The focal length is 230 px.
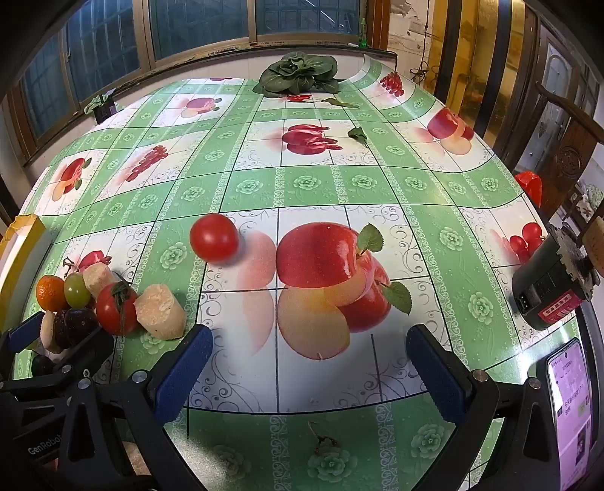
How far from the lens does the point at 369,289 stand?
0.129 meters

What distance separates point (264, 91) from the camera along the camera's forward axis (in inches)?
14.25

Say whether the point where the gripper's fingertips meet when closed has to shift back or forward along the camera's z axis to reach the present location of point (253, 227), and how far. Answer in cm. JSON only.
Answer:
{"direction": "forward", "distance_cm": 2.8}

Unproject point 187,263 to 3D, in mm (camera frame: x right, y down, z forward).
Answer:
(-80, 2, 139)

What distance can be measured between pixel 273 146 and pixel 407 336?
8.66 inches

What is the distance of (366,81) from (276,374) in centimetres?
55.6

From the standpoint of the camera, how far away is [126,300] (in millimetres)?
93

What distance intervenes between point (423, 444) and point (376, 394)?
0.129ft

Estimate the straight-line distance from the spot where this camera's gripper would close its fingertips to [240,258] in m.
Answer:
0.059

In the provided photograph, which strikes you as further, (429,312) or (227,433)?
(429,312)

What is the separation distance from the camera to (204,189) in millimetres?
184

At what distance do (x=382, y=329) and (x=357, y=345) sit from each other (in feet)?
0.054

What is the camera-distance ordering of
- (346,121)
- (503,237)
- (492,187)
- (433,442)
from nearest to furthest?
(433,442)
(503,237)
(492,187)
(346,121)

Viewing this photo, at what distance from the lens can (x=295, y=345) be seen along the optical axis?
111 millimetres

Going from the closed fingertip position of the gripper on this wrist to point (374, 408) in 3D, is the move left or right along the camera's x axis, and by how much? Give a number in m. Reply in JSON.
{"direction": "right", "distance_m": 0.030}

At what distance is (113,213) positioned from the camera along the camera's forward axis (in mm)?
174

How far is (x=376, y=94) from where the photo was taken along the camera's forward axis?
14.03 inches

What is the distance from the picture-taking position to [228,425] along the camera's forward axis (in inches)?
3.34

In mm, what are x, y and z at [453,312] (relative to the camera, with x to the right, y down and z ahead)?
(88, 31, 118)

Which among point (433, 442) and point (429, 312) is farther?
point (429, 312)

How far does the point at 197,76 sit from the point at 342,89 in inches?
37.50

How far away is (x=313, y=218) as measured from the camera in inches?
6.39

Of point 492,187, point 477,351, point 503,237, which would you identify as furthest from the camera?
point 492,187

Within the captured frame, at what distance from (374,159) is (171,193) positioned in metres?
0.201

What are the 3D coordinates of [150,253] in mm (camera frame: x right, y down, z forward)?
(-117, -5, 144)

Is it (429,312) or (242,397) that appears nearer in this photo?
(242,397)

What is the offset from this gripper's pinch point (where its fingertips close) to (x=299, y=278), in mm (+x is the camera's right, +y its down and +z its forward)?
(-6, -26, 4)
